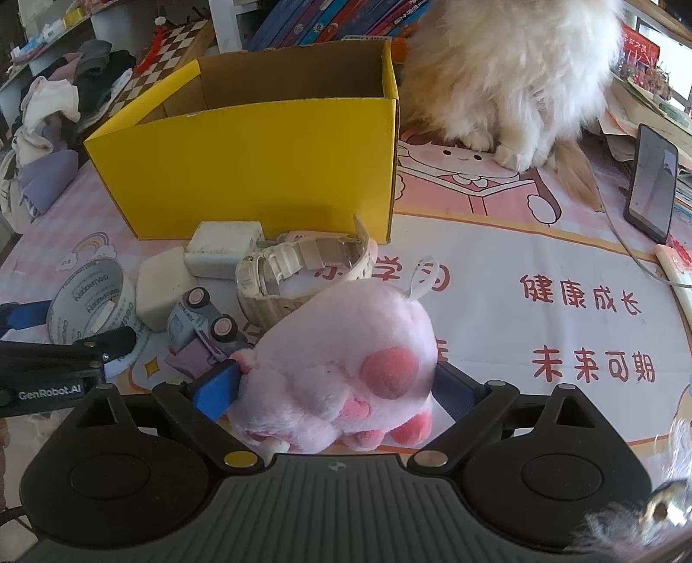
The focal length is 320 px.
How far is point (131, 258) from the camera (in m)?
0.259
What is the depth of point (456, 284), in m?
0.219
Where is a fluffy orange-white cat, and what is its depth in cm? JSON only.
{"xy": [510, 77], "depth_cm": 21.7}
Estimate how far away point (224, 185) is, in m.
0.214
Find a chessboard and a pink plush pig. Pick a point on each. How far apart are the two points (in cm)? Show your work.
Chessboard: at (184, 43), depth ≈ 43.0 cm
Pink plush pig: at (347, 368), depth ≈ 11.0 cm
Difference in the image plane ≈ 56.8 cm
Depth difference = 43.0 - 11.0 = 32.0 cm
Distance = sqrt(difference in the image plane^2 + depth difference^2) = sqrt(56.8^2 + 32.0^2) = 65.2 cm
